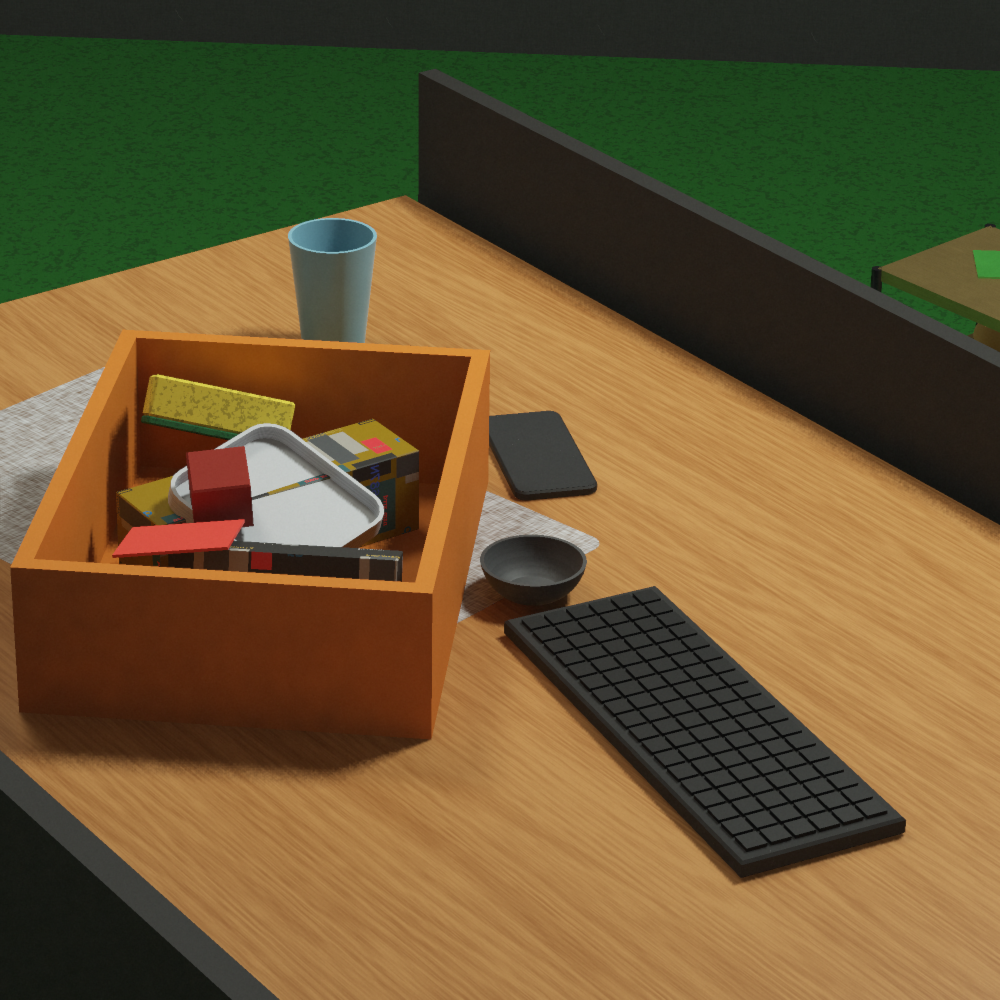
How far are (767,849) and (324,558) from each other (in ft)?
1.312

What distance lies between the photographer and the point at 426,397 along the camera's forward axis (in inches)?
105.72

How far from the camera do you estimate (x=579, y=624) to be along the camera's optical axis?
249.9cm

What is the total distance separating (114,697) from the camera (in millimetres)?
2389

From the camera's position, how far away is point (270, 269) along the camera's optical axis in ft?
10.184

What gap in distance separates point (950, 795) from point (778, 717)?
0.138 metres

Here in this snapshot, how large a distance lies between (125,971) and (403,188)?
390.0 centimetres

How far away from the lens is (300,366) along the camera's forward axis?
8.804 feet

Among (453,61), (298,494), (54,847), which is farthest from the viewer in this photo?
(453,61)

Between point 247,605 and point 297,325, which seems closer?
point 247,605

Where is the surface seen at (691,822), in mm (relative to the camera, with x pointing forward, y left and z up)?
(2280, -131, -221)

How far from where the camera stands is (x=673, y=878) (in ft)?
7.315

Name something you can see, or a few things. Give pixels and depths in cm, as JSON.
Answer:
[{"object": "sponge", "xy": [210, 408], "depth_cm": 259.8}, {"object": "phone", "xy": [539, 456], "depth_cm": 275.7}]

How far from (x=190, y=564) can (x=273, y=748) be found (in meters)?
0.153

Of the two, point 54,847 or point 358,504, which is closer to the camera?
point 54,847

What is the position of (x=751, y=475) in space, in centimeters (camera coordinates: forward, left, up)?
(275.0, -20.8, 2.0)

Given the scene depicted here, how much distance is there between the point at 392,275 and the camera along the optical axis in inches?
121.90

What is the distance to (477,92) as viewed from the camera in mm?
3188
